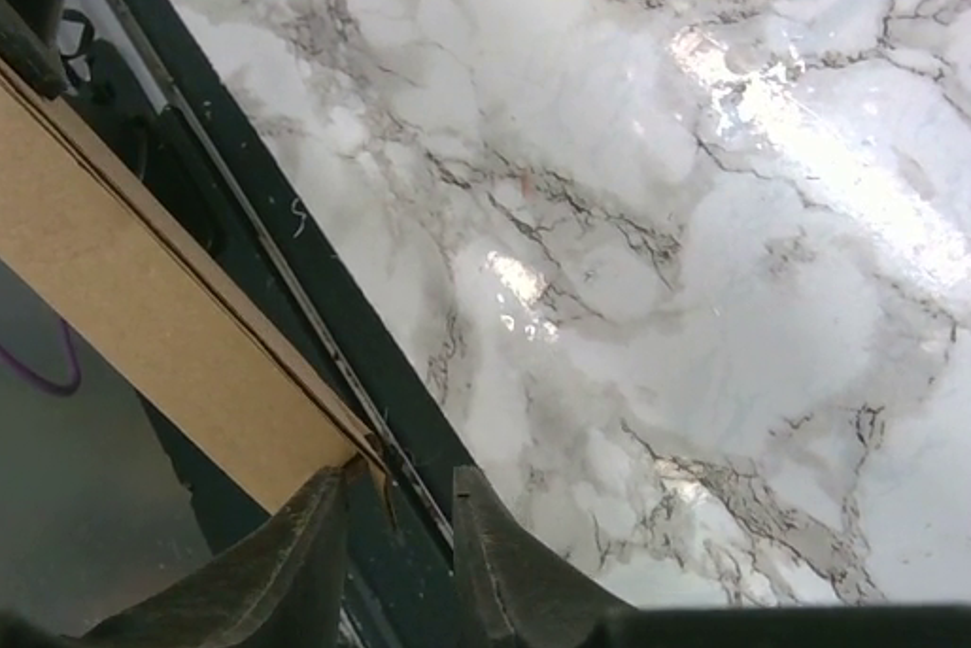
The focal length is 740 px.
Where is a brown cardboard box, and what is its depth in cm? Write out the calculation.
Position in the image: (4, 153)
Edges: (19, 275), (124, 166)
Size in pixels = √((124 - 19)² + (275 - 166)²) = 151 px
Real size ≈ 2.8 cm
Depth = focal length · real size / size in pixels = 740 · 2.8 / 151 = 13.7 cm
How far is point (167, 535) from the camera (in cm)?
42.5
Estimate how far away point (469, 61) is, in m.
0.32
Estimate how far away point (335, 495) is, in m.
0.13
